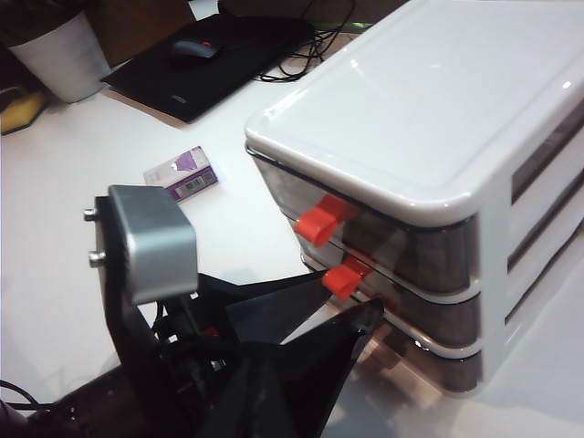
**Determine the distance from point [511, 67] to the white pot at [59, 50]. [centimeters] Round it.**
86 cm

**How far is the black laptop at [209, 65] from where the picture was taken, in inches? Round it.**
28 in

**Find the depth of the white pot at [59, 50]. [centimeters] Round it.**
79 cm

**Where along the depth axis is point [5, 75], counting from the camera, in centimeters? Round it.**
91 cm

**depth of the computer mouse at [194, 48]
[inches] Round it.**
28 in

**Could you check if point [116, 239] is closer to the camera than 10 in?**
yes

